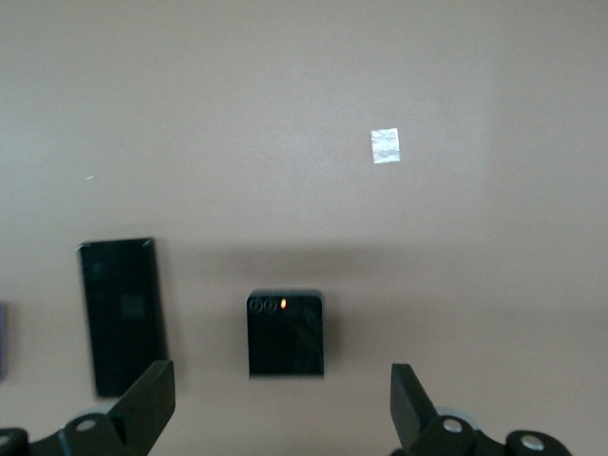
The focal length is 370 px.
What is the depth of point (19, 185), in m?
0.35
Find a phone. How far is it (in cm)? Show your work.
Pixel: (119, 268)
Endpoints: (87, 321), (161, 312)
Apparent span = √((161 - 87)² + (321 - 312)²) = 75 px
Real span ≈ 7.4 cm
Depth = focal length × real span / apparent span = 370 × 7.4 / 75 = 36.5 cm
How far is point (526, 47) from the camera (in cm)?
32.0
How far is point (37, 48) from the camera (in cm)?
33.7
